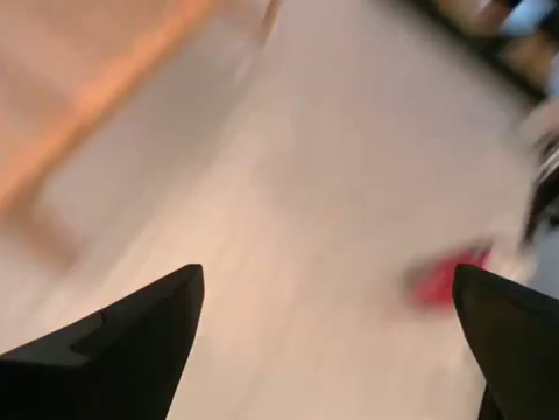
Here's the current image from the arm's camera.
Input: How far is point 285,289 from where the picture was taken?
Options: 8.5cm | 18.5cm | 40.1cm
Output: 40.1cm
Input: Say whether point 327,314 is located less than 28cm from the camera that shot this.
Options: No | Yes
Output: No
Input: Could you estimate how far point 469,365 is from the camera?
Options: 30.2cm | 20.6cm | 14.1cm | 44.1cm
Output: 44.1cm
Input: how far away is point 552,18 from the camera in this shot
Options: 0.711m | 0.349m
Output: 0.711m
